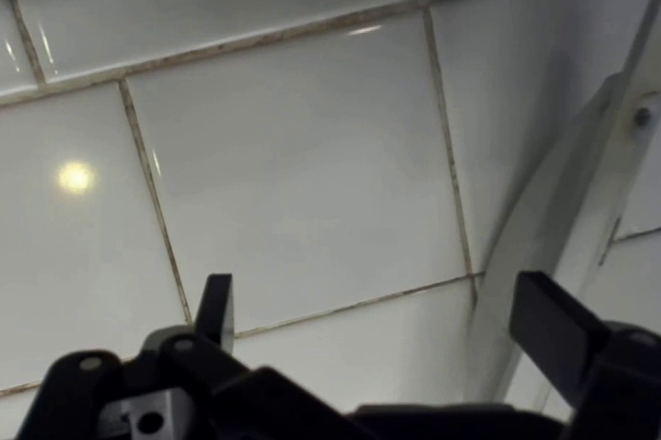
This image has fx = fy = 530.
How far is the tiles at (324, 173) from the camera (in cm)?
20.0
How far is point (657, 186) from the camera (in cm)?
20.8
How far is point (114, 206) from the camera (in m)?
0.195
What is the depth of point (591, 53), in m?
0.197
